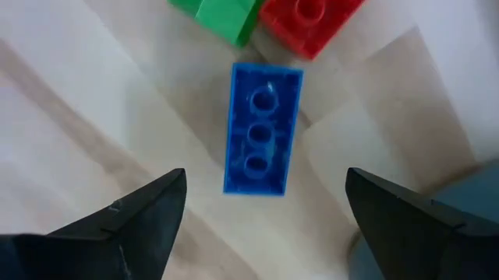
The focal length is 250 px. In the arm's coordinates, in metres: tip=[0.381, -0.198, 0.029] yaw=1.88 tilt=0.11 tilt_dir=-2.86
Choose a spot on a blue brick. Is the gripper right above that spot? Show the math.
Blue brick: pixel (262, 129)
Spot straight below the gripper: (269, 166)
Error right in the image ≈ -0.003 m
Error up in the image ≈ 0.019 m
Image right, in the arm's axes = (cos(yaw), sin(yaw)) = (cos(1.88), sin(1.88)) = (-0.304, 0.953)
Image up, in the arm's axes = (-sin(yaw), cos(yaw)) = (-0.953, -0.304)
Move = error right × image right + error up × image up = -0.003 × (-0.304, 0.953) + 0.019 × (-0.953, -0.304) = (-0.017, -0.009) m
Target = tip + move = (0.381, -0.198) + (-0.017, -0.009) = (0.364, -0.207) m
Length of the move = √((-0.017)² + (-0.009)²) = 0.019 m
Lined up (within 0.02 m)? 0.019 < 0.02, so yes
